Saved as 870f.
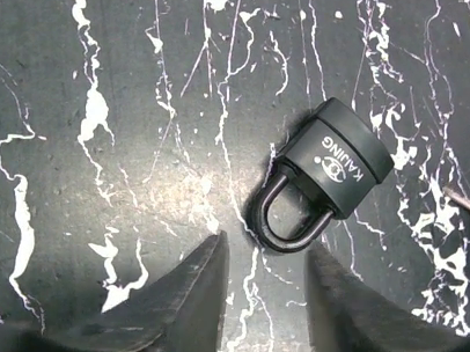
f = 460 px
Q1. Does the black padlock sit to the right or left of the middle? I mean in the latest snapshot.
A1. right

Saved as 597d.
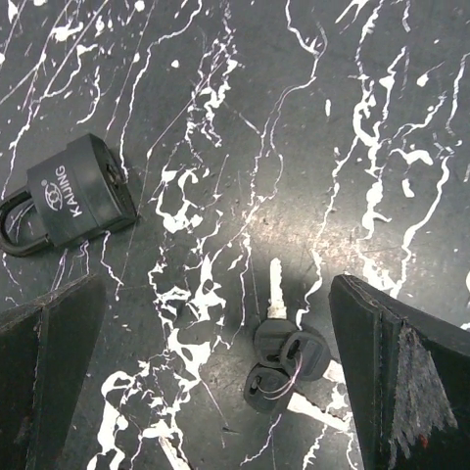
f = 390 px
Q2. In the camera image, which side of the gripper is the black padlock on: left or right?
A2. left

